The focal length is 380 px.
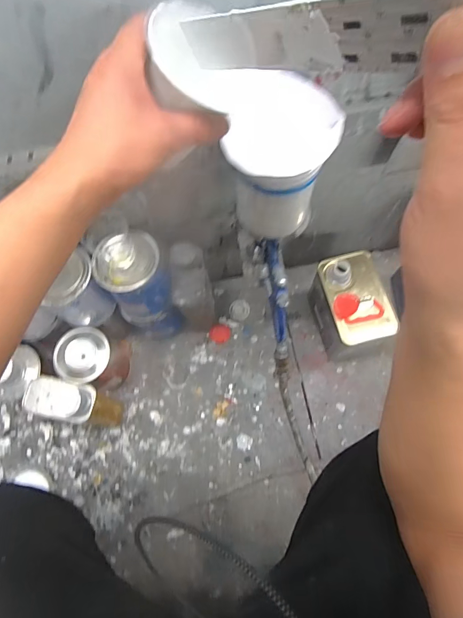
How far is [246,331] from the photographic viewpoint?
848 mm

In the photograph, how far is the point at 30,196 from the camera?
0.227 meters

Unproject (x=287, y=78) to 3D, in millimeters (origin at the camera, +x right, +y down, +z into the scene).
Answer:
(53, -221, 362)

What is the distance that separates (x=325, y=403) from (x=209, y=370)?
0.255 meters

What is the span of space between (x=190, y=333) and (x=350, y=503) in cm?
51.5

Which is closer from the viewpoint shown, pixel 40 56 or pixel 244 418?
pixel 40 56

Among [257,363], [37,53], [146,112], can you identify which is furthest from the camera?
[257,363]

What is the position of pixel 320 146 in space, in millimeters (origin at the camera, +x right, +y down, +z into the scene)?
(83, -151, 351)

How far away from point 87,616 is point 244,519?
0.352 m

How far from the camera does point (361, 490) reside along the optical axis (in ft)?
1.306

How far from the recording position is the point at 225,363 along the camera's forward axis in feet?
2.715

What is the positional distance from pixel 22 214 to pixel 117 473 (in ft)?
2.216

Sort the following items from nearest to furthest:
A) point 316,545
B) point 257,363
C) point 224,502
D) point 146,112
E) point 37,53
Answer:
point 146,112
point 37,53
point 316,545
point 224,502
point 257,363

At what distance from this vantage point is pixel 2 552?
1.454ft

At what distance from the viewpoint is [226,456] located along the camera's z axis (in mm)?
763

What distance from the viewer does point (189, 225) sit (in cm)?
66.3

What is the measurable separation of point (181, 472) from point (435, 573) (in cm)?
56.0

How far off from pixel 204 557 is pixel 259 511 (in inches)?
5.11

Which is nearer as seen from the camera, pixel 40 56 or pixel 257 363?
pixel 40 56

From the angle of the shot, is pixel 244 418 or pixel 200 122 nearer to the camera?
pixel 200 122

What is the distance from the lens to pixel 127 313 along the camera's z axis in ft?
2.390

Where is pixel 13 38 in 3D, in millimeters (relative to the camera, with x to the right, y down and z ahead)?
(-198, -246, 350)

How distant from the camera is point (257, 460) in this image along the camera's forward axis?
0.760 metres
